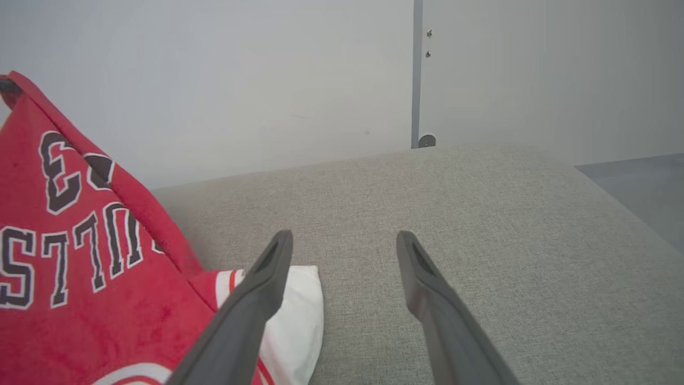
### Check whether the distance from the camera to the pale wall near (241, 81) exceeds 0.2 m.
yes

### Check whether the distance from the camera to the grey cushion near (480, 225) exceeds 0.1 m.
yes

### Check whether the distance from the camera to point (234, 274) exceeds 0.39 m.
no

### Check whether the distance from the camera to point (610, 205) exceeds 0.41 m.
no

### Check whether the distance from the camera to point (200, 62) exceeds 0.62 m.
no

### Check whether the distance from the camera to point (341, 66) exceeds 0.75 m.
no

